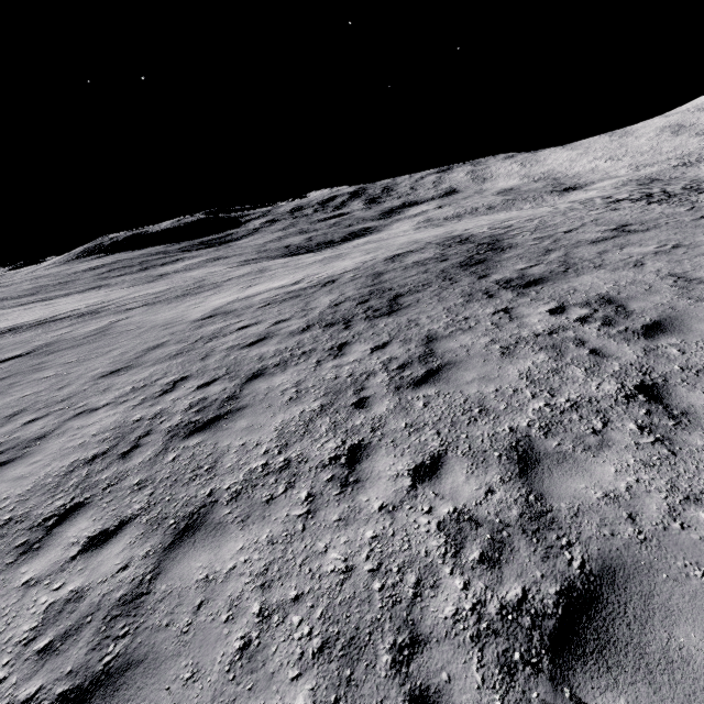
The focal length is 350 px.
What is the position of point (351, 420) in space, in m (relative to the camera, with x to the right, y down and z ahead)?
(-0.01, 1.10, 5.63)

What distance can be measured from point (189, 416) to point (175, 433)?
56cm

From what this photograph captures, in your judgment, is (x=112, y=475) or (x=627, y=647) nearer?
(x=627, y=647)

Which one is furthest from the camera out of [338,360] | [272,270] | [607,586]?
[272,270]

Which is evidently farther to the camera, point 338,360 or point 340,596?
point 338,360

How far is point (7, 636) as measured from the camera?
11.3 ft

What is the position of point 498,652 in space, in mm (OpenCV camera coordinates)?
(1065, 2182, 2553)

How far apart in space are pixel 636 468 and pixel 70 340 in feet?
63.1

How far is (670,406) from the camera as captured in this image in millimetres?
4492

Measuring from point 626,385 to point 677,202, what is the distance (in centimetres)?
2027

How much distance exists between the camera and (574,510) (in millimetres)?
3443

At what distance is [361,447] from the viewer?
4977 mm

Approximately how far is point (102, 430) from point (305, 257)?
24.8 m

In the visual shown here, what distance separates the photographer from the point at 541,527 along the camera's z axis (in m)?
3.36

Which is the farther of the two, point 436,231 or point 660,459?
point 436,231

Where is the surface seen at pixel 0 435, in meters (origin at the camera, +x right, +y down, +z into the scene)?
(-7.84, 1.85, 7.86)

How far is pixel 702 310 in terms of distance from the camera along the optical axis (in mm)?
6641

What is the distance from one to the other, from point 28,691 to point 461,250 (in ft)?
60.0

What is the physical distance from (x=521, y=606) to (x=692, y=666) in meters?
1.00

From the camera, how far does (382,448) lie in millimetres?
4863

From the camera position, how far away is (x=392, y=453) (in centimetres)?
472

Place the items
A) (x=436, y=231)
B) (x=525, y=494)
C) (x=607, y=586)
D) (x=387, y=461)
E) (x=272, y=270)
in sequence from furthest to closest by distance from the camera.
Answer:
(x=436, y=231), (x=272, y=270), (x=387, y=461), (x=525, y=494), (x=607, y=586)

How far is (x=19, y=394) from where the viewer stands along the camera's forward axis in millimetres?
10117
